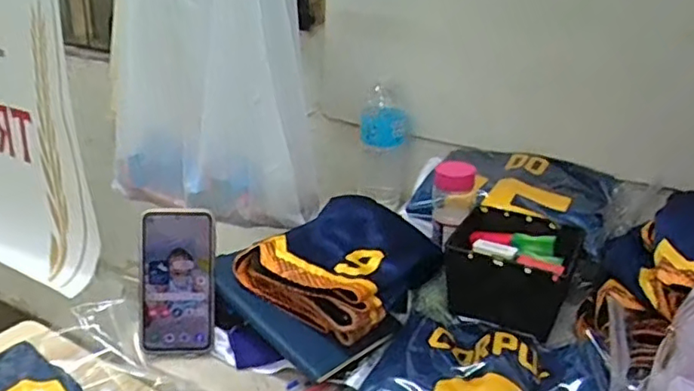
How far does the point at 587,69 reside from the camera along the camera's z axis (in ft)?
3.503

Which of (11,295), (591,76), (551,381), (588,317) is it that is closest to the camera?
(551,381)

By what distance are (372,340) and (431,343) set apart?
69 mm

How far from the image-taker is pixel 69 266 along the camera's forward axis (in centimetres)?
121.7

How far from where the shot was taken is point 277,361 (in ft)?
2.190

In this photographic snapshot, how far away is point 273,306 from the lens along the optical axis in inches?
27.34

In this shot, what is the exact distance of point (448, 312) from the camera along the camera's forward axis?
758 mm

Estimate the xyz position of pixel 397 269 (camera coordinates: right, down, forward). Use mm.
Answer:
(61, 89, 723)

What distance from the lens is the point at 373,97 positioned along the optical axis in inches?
40.56

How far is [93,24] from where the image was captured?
61.94 inches

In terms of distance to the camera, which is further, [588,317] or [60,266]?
[60,266]

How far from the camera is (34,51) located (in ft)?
3.650

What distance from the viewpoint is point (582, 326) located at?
29.78 inches

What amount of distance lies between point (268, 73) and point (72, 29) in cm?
110.6

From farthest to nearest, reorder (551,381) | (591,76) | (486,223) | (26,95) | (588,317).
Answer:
(26,95), (591,76), (486,223), (588,317), (551,381)

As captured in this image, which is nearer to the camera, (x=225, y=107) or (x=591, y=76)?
(x=225, y=107)

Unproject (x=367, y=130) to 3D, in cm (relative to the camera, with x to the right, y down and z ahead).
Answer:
(3.6, -11.4, 104.2)

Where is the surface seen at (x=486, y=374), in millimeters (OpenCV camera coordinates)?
(143, 183, 613)

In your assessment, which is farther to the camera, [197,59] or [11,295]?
[11,295]

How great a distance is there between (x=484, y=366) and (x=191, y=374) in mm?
323

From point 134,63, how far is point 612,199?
0.716 metres

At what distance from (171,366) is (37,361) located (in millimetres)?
139

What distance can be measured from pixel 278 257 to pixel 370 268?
0.107m
